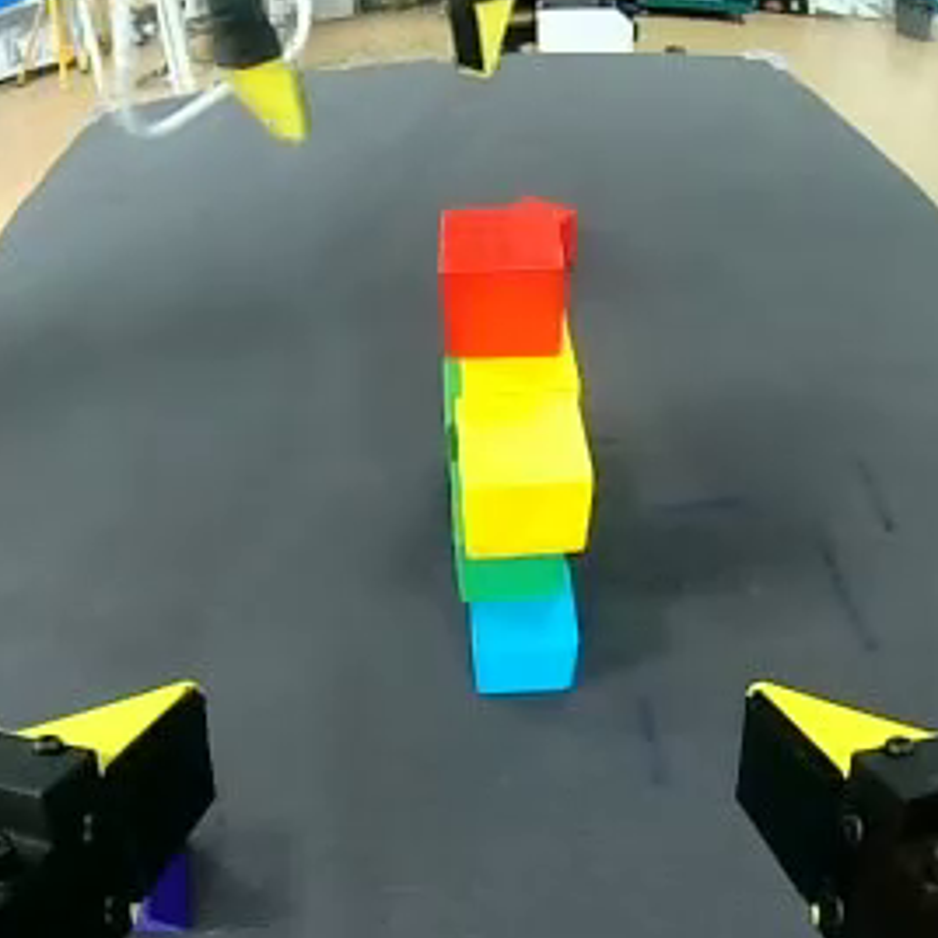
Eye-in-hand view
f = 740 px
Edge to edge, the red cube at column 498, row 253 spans 0.030 m.
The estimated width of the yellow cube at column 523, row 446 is 0.031 m.
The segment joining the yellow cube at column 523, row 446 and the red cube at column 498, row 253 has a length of 0.048 m.
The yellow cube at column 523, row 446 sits 0.175 m from the camera.
